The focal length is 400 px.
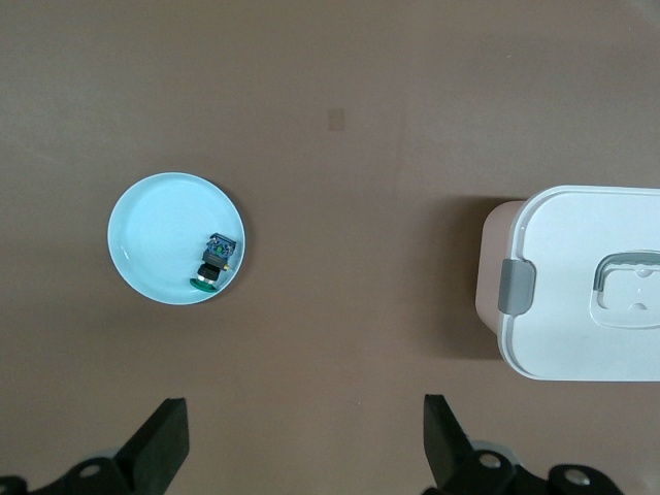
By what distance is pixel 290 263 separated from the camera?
0.59 m

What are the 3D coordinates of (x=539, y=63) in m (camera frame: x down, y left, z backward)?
(-0.272, -0.297, -0.570)

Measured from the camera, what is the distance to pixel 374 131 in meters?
0.57

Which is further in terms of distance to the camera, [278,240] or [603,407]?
[603,407]

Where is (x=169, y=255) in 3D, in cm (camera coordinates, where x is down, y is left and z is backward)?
(0.4, 23.4, -56.9)

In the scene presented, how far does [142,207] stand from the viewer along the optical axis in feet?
1.81

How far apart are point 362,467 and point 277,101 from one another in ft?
1.92

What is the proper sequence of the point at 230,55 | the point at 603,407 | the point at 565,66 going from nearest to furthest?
the point at 230,55 < the point at 565,66 < the point at 603,407

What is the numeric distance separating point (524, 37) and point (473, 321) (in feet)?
1.38

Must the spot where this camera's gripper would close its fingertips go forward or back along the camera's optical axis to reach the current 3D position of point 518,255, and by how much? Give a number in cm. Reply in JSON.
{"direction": "forward", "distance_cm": 29.5}

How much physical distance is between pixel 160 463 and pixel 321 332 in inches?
19.20

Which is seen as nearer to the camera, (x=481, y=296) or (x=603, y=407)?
(x=481, y=296)

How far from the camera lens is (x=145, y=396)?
1.976ft

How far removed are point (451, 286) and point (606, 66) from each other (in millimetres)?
393

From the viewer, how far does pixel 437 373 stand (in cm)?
63.8

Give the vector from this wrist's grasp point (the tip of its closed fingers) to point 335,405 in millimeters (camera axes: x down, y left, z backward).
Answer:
(181, -14, -467)

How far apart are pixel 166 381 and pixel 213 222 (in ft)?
0.83

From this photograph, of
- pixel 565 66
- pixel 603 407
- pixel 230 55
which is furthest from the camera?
pixel 603 407

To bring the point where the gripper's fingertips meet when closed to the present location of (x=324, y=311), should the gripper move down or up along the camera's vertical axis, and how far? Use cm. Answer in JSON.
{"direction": "down", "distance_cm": 2.8}

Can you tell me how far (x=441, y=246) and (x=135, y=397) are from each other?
51.6 cm

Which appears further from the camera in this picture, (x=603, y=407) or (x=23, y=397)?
(x=603, y=407)

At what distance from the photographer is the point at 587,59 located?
0.57 m

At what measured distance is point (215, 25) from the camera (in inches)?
20.66

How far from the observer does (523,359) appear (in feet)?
1.55

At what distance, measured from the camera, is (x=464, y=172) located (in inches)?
23.11

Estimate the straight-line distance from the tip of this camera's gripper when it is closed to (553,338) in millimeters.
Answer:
413

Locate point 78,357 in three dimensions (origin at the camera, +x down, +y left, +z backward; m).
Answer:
(0.155, 0.375, -0.583)
